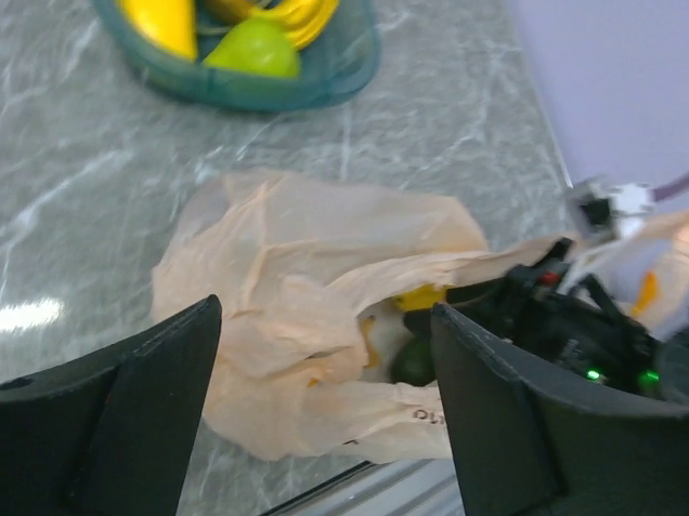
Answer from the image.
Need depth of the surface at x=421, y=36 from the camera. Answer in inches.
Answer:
around 23.0 inches
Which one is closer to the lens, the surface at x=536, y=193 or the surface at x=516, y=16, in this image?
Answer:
the surface at x=536, y=193
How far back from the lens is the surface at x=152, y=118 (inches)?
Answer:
around 14.5 inches
